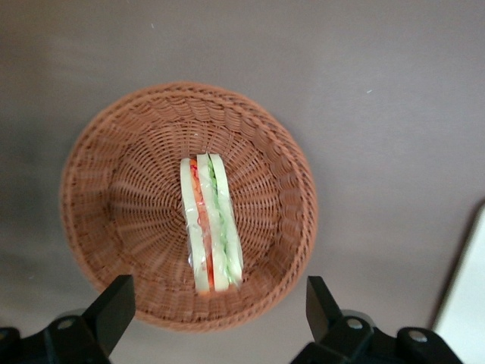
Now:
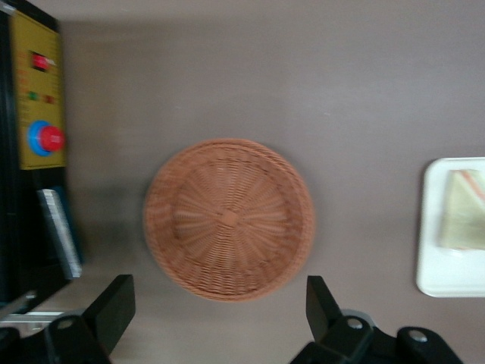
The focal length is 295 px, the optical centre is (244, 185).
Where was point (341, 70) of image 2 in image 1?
[406, 31]
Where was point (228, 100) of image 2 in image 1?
[230, 34]
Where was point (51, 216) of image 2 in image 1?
out of view
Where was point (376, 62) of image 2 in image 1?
[461, 30]
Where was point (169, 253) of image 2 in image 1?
[92, 241]
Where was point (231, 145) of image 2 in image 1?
[219, 100]
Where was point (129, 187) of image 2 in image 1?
[56, 131]
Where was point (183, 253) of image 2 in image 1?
[115, 244]
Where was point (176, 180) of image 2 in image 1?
[126, 136]
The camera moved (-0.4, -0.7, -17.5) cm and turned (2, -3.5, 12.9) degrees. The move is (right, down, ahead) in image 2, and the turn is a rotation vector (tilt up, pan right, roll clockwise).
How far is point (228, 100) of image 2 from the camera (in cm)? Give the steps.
Same point in image 1: (230, 34)
Lens distortion: small
Without the rotation = (230, 34) rotated by (-2, 3.5, -12.9) degrees = (216, 52)
Parallax in y = 52 - 100 = -48 px
Pixels from centre = 52 - 185 = -133 px
Depth = (focal length × move down - pixels from centre × move ahead) / parallax = (295 × (-0.7) - (-133) × (-17.5)) / (-48) = (-206.5 - 2327.5) / (-48) = -2534 / (-48) = 52.8 cm
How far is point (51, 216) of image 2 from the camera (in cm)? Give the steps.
Same point in image 1: out of view, so can't triangulate
Depth ≈ 47.2 cm
